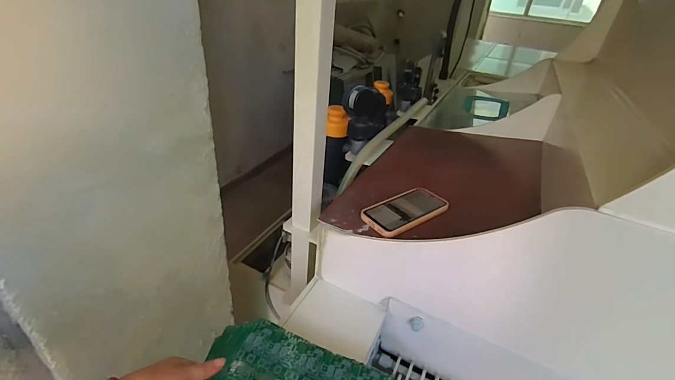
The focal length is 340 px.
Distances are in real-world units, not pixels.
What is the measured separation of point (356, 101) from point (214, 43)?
1.874m

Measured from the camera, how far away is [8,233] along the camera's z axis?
375 millimetres

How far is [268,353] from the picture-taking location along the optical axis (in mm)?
477

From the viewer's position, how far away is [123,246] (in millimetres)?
516

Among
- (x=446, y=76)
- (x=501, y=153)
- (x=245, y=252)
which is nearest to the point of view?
(x=501, y=153)

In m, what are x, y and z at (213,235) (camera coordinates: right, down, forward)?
(-0.258, 0.095, 0.697)

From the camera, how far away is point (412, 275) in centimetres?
58.8

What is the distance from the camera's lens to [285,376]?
17.82 inches

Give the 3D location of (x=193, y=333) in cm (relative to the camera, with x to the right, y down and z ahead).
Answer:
(-32.0, 31.9, 74.6)

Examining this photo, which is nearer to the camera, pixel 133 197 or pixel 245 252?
pixel 133 197

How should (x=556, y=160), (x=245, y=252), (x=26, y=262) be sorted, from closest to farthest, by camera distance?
(x=26, y=262) < (x=556, y=160) < (x=245, y=252)

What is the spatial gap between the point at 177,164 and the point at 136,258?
6.46 inches

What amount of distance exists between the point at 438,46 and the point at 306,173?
0.974 m

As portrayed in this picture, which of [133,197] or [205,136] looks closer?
[133,197]

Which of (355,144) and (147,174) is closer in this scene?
(147,174)

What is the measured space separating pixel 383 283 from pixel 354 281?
54 mm

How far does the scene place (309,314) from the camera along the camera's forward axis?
0.576 meters

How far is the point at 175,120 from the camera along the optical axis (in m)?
0.530

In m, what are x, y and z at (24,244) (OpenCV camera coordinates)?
(-0.364, 0.064, 0.391)

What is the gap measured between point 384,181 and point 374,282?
218 mm

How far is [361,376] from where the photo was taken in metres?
0.463

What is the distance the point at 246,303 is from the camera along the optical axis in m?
1.122

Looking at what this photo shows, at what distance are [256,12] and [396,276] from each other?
7.510ft
